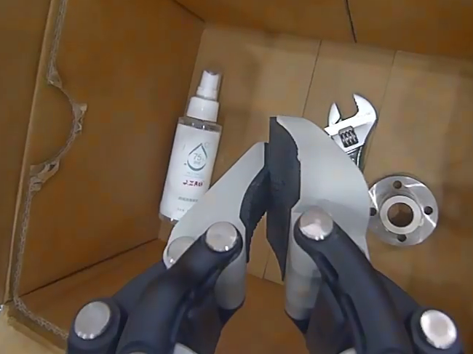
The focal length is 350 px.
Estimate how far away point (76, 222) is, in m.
0.243
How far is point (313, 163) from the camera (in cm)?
10.2
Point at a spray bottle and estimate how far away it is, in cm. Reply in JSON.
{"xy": [193, 153], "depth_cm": 29.6}
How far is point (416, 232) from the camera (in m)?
0.265
